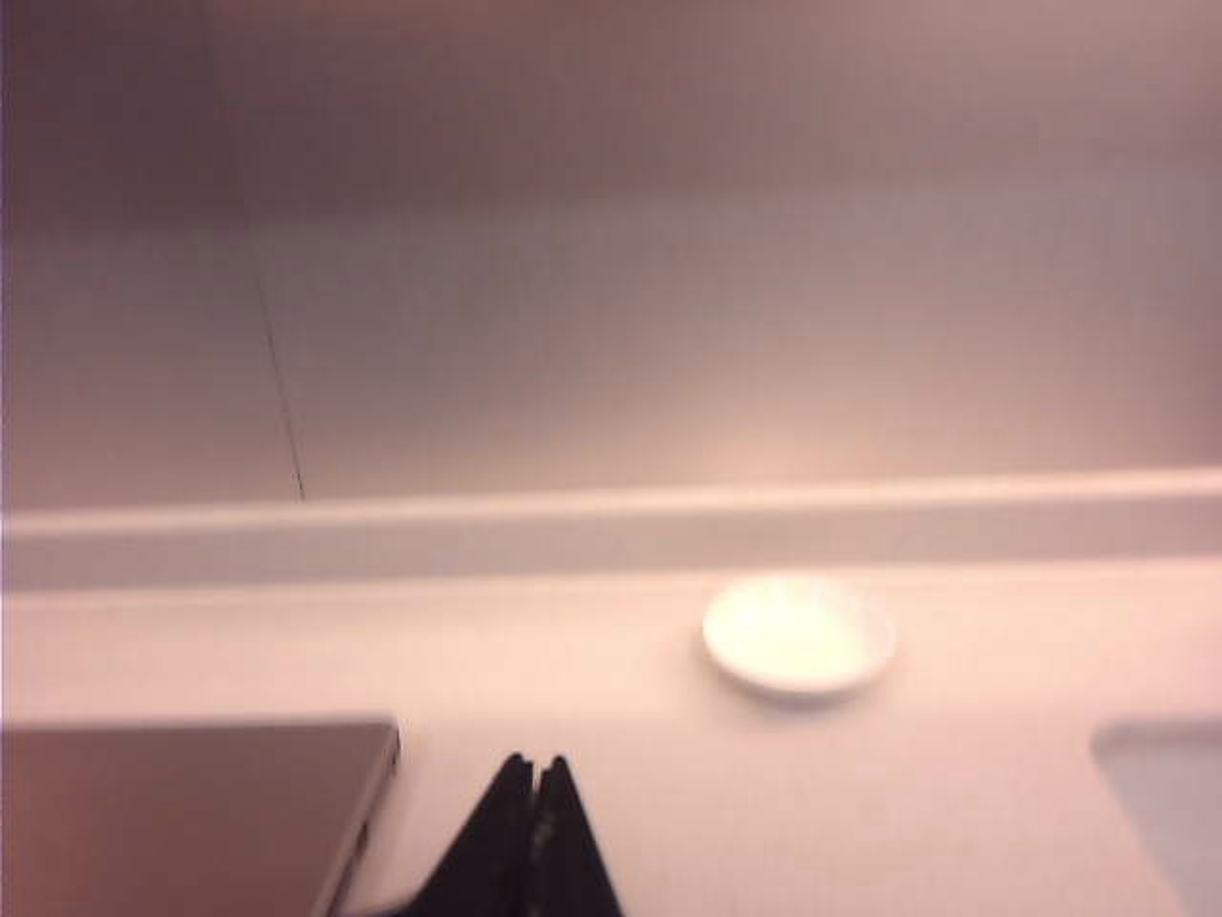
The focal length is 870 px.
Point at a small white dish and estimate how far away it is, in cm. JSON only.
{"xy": [800, 637], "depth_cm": 49.1}
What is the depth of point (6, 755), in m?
0.409
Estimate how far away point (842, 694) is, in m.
0.447
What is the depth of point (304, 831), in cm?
35.5
